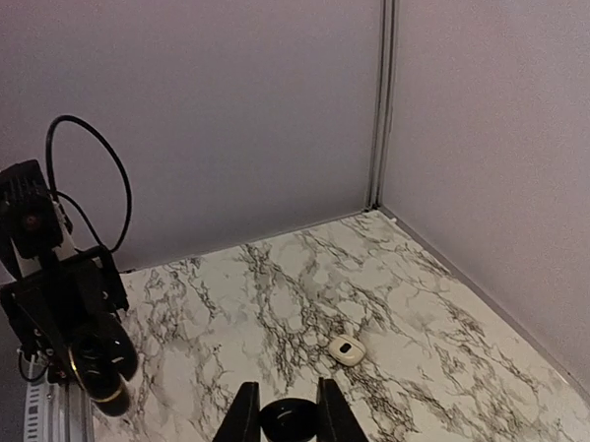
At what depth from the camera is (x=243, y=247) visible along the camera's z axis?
73.0cm

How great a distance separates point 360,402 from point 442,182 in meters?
0.473

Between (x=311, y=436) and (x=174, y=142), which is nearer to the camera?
(x=311, y=436)

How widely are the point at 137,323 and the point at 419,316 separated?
0.500m

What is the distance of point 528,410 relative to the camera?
0.377 metres

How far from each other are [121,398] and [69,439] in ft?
1.201

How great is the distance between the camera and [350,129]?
794 millimetres

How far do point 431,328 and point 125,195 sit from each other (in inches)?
25.04

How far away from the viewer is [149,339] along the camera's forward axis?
51.3 centimetres

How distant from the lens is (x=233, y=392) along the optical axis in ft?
1.439

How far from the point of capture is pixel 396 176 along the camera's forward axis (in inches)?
32.32

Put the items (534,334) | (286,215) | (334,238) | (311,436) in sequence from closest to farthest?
(311,436), (534,334), (334,238), (286,215)

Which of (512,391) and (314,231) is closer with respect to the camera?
(512,391)

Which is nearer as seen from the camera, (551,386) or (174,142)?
(551,386)

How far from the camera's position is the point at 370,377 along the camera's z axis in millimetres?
461

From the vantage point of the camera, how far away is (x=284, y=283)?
637 mm

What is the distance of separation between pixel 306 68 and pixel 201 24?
0.792 ft

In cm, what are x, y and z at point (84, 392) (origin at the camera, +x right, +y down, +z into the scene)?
(-32.7, 26.7, 41.1)

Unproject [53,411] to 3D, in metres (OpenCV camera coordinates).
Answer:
(-0.366, 0.292, 0.368)

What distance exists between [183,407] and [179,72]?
56.5 centimetres

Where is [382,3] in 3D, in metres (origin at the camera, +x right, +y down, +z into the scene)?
(0.206, -0.503, 0.659)

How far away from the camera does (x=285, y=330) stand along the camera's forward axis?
542mm

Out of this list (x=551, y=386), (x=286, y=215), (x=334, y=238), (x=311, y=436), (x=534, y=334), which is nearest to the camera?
(x=311, y=436)
